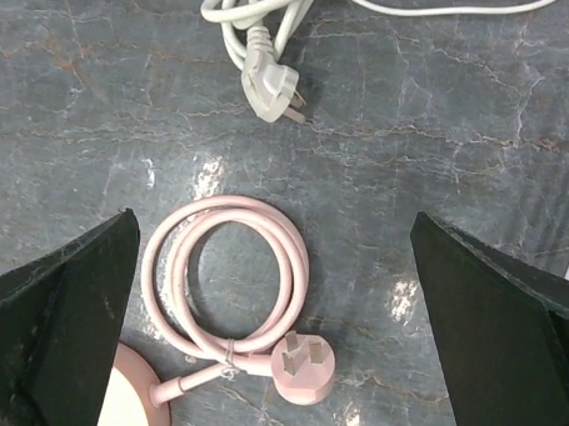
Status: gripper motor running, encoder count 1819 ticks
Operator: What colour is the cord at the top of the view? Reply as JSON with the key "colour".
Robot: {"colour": "white"}
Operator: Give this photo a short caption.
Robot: Two coiled power cords with plugs lie on a dark marbled surface below an open gripper.
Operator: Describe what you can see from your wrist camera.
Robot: You are looking down at a dark grey, veined surface with two dark gripper fingers reaching in from the left and right. A coiled cord with a matching round plug lies between them, tied near the plug and joined to a rounded object at the lower left. Another cord with an angular plug sits near the top of the view.
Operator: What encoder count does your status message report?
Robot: The status message reports an encoder count of 1819 ticks.
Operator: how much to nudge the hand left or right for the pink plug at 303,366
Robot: 0.5 inches right.
